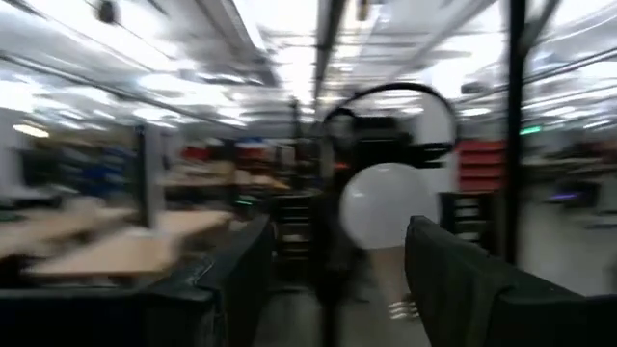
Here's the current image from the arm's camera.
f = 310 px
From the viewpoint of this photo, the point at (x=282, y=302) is 3074 mm away.
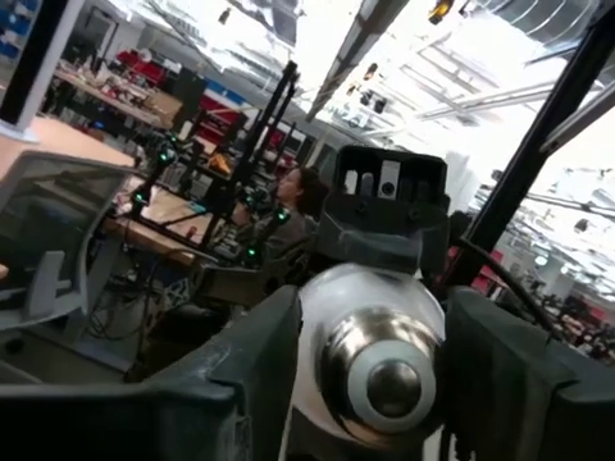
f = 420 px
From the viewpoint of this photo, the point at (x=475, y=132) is 4983 mm away.
